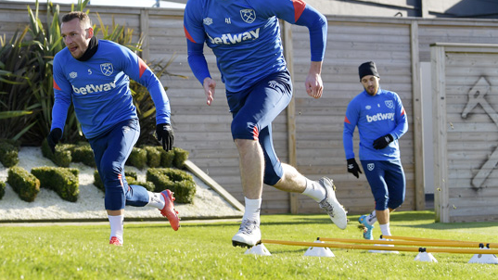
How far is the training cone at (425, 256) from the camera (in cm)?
556.2
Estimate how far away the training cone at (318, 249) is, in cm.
557.4
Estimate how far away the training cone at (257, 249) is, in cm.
493.4
